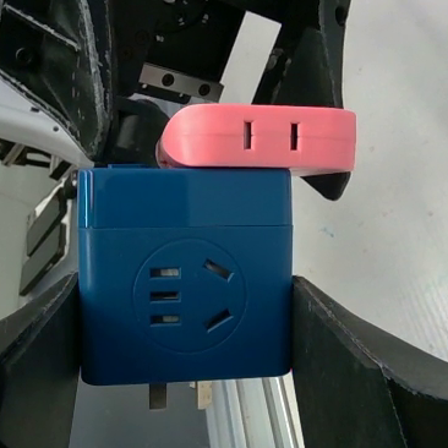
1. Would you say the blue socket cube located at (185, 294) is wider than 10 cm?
nope
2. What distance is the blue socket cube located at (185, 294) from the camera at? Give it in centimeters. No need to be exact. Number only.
13
